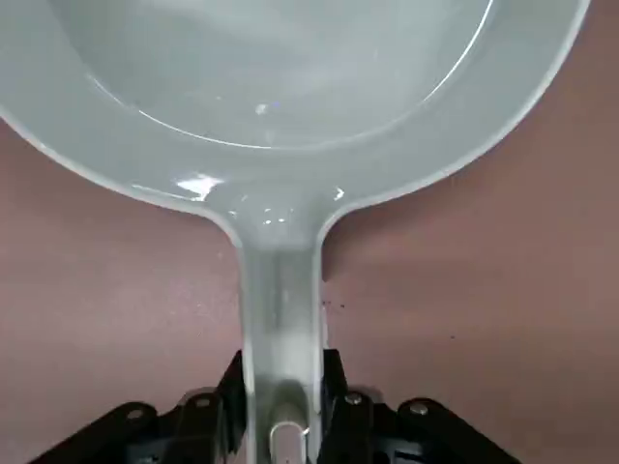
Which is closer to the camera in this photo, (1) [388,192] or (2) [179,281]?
(1) [388,192]

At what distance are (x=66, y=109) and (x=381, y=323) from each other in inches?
8.05

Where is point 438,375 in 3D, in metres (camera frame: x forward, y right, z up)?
(0.268, 0.092, -0.102)

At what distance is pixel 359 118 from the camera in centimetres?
18.6

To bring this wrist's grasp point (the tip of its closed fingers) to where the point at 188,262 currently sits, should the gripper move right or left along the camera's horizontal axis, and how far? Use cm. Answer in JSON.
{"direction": "left", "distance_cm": 6.3}

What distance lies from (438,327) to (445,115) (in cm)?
14.6

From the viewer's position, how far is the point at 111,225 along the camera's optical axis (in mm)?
206

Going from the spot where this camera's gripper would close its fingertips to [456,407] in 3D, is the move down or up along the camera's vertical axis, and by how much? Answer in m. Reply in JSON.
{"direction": "down", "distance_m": 0.077}

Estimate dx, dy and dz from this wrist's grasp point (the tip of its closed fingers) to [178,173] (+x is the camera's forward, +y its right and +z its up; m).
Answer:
(0.001, -0.047, 0.080)

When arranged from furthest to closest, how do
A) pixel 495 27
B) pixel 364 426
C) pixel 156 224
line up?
pixel 156 224 → pixel 495 27 → pixel 364 426

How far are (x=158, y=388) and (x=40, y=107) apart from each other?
197mm

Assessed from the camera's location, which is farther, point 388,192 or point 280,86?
point 280,86

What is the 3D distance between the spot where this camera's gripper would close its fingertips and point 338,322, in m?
0.09

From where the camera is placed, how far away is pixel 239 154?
182 millimetres

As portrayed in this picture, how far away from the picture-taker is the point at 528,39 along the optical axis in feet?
0.47

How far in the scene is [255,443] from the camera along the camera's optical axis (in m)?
0.13

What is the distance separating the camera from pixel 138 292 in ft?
0.74

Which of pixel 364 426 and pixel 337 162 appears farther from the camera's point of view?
pixel 337 162

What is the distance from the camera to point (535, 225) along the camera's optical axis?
0.22m

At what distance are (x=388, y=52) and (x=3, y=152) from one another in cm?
19.8

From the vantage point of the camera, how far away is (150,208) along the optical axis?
0.667 feet

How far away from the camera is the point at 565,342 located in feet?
0.86

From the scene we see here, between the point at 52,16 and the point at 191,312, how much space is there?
0.16 m

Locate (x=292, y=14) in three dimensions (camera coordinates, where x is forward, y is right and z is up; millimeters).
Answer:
(176, -9, 104)

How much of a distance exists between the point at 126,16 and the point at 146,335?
180mm

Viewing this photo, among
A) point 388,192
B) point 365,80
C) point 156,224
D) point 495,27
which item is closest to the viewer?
point 388,192

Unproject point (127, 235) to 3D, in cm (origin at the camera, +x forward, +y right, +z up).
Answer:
(20.9, -10.3, -0.1)
